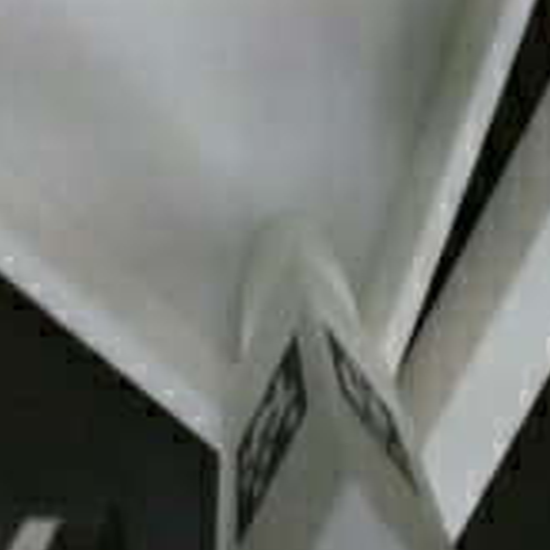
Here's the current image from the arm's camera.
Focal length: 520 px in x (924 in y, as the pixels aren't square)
* **depth at the spot at 265,118 (mm):** 160
* **depth of the spot at 8,491 (mm):** 179
* **Euclidean distance the spot at 225,11 to the spot at 68,215 (mm):** 58
* **the spot at 225,11 camera distance (mm):** 154
* **farther item, the spot at 378,95 vs the spot at 488,78:** spot at 378,95
